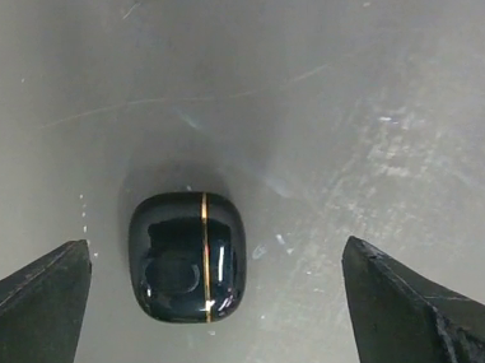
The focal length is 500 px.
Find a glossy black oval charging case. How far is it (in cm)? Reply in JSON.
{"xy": [186, 236], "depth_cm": 17.8}
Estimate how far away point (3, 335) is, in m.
0.091
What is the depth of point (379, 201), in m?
0.198
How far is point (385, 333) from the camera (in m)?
0.112
